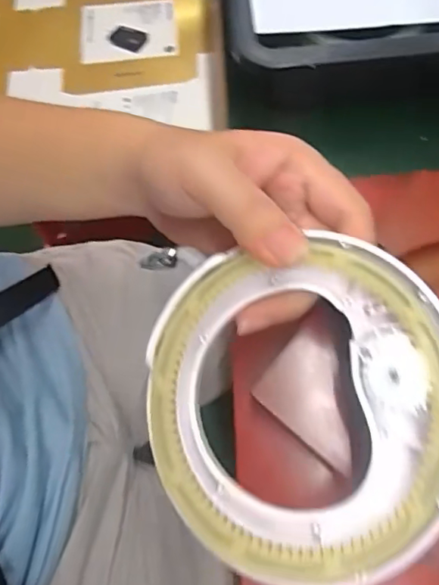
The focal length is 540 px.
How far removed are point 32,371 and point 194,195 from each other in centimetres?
28.1

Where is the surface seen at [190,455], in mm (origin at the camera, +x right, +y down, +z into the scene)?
(-11, 65, 242)

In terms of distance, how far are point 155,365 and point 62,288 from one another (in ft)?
1.005

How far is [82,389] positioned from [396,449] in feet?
1.105

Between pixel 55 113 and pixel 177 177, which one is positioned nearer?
pixel 177 177

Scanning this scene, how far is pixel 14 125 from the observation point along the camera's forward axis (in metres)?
0.340

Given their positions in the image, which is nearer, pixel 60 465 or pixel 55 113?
pixel 55 113

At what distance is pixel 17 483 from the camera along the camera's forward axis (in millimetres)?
433

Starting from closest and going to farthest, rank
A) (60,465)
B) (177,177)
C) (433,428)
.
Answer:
1. (433,428)
2. (177,177)
3. (60,465)

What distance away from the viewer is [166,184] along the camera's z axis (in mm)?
260

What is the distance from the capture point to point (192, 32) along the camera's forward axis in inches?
27.53

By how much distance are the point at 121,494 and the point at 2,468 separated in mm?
112

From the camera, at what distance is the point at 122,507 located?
0.499 metres

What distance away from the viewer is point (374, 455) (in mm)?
218

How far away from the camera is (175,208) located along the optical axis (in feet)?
0.883

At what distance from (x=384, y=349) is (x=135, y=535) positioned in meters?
0.357

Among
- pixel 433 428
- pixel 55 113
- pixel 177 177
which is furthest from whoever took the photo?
pixel 55 113

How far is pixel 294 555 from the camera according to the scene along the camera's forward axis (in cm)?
21.9

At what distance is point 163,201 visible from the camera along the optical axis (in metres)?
0.276

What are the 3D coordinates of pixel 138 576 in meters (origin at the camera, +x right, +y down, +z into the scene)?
(-0.061, 0.220, 0.488)

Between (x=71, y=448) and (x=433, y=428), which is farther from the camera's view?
(x=71, y=448)

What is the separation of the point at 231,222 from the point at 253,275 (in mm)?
26

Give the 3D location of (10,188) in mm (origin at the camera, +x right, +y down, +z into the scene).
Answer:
(-132, -70, 351)
